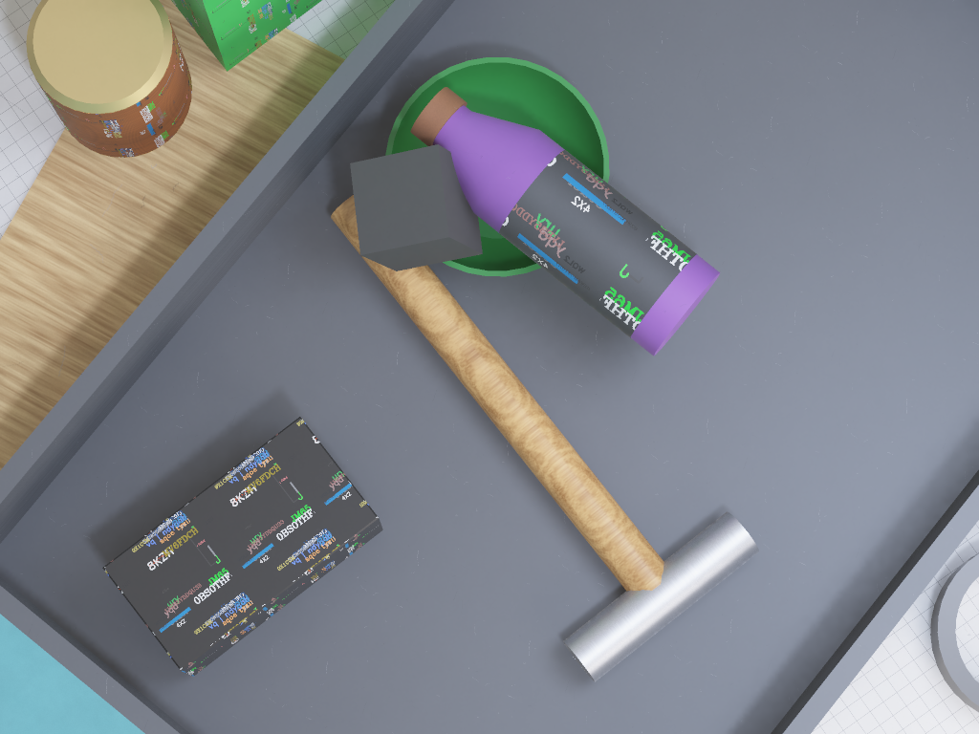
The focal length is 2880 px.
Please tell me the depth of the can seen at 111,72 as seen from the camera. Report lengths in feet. 4.8 ft
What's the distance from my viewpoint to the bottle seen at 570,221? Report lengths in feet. 4.7 ft
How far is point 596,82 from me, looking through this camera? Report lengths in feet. 5.1 ft
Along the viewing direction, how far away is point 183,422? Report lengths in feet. 5.0 ft
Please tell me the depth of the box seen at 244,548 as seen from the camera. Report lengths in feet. 4.8 ft
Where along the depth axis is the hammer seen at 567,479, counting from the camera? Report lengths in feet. 4.9 ft
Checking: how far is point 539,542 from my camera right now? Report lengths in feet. 5.0 ft
